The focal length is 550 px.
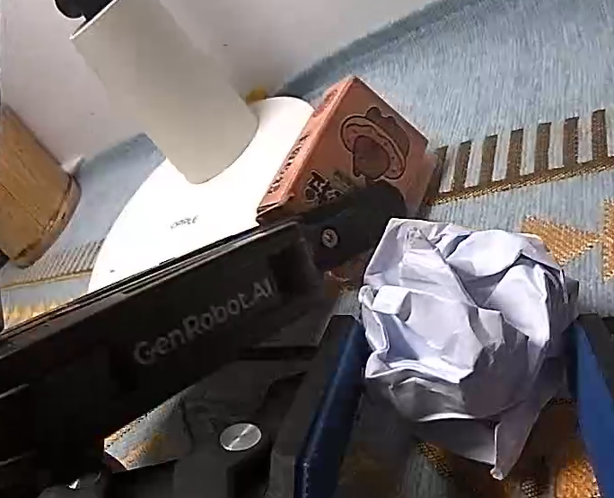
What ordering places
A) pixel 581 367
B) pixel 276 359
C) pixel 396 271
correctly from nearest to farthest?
pixel 581 367, pixel 396 271, pixel 276 359

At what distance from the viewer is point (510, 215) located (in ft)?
0.533

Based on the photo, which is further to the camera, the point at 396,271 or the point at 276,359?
the point at 276,359

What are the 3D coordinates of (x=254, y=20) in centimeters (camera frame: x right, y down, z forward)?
(-3.8, -14.0, 32.6)

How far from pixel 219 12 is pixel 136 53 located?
78 mm

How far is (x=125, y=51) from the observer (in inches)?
10.72

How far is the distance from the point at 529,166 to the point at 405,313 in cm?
9.2

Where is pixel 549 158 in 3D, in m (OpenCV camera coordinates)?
(0.078, -0.029, 0.166)

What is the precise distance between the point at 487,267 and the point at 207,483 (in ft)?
0.224

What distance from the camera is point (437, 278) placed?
0.108 meters

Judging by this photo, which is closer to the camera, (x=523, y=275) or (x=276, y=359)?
(x=523, y=275)

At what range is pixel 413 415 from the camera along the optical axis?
107 millimetres

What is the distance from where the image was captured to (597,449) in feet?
0.279

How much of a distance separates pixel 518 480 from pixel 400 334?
47mm

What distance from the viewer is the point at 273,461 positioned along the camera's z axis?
0.085 m

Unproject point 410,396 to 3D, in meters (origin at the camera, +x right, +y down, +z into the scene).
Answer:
(0.019, 0.029, 0.106)

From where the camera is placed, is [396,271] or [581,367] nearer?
[581,367]

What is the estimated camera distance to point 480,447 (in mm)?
104

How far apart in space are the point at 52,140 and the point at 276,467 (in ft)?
1.606

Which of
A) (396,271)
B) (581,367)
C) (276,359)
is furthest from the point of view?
(276,359)

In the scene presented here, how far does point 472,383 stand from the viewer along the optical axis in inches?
3.82

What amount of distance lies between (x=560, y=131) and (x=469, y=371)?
113 millimetres

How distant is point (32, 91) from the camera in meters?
0.445
